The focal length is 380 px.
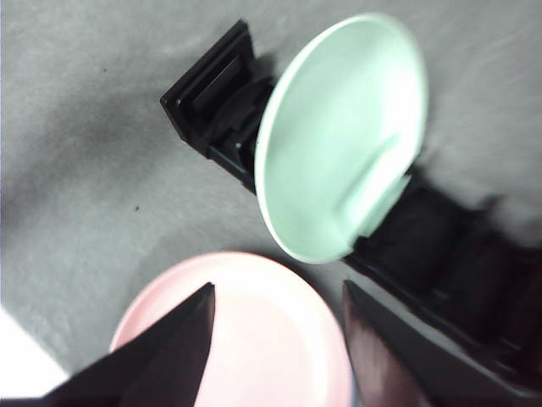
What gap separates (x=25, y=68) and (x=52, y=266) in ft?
0.816

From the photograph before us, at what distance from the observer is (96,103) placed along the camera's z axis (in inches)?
17.34

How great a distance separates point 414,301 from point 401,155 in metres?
0.136

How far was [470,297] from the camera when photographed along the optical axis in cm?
35.7

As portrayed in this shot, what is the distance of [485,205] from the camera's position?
1.278 ft

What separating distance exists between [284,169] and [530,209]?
0.270m

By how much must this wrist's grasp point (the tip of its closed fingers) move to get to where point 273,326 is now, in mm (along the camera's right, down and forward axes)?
(-4, 86, 231)

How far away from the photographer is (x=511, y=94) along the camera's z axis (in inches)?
16.82

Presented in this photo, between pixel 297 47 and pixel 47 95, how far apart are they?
11.68 inches

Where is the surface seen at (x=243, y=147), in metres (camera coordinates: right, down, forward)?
(-0.031, -0.050, 0.347)

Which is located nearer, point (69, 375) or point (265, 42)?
point (69, 375)

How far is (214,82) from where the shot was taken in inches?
14.65

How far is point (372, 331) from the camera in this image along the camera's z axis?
0.089m

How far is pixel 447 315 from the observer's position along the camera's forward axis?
0.341 meters

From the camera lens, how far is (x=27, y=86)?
17.72 inches

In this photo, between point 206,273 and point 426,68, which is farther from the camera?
point 426,68

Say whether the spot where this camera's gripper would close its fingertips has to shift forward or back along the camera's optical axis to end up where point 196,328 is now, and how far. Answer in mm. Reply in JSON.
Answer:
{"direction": "back", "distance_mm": 23}

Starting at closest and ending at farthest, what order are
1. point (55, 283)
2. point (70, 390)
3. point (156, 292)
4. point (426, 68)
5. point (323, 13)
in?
point (70, 390), point (156, 292), point (55, 283), point (426, 68), point (323, 13)

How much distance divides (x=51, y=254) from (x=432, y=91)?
44.2 centimetres

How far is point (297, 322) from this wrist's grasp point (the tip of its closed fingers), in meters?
0.243

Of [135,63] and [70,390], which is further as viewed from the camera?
[135,63]

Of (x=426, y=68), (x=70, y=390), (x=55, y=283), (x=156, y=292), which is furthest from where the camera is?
(x=426, y=68)

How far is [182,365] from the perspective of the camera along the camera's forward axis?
0.301ft

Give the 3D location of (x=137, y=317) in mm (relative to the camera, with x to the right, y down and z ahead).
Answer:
(-125, 103, 341)

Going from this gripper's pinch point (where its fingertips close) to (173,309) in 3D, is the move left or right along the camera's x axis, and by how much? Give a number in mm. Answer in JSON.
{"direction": "left", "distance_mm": 29}

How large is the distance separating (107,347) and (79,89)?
0.951 feet

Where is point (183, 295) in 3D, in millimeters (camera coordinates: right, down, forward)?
(-88, 87, 356)
